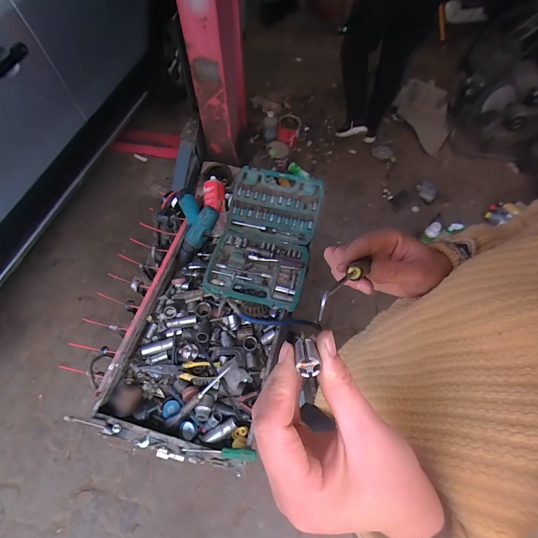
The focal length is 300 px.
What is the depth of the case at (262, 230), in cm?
79.9
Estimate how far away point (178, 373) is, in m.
0.681
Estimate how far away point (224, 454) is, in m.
0.583
